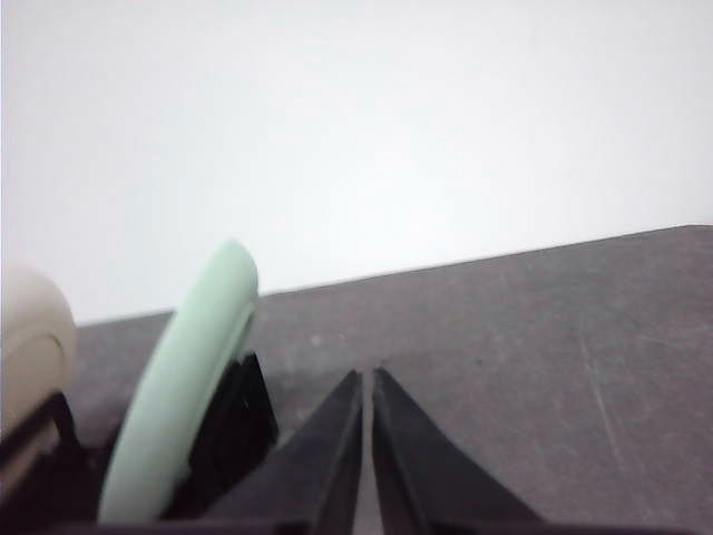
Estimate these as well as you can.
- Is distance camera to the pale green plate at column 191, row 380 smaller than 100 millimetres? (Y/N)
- N.
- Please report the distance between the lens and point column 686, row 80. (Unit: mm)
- 653 millimetres.
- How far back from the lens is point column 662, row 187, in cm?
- 70.3 centimetres.
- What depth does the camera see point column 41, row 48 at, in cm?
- 66.2 centimetres.
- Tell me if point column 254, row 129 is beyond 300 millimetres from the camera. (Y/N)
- Y.
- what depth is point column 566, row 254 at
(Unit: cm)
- 69.5 centimetres.
